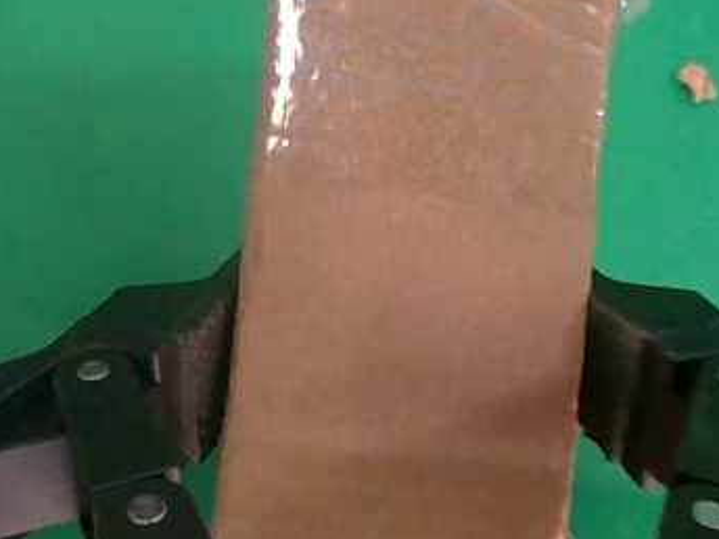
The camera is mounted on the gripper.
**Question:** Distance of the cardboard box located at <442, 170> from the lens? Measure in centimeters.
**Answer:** about 13.2 centimeters

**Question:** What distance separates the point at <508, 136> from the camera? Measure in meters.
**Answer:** about 0.132 meters

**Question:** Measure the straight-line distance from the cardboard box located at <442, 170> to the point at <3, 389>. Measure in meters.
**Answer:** about 0.066 meters

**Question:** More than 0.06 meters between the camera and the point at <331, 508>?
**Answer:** yes

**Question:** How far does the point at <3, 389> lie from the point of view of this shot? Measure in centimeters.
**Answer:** about 11.1 centimeters

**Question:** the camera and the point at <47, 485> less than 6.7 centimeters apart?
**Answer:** no

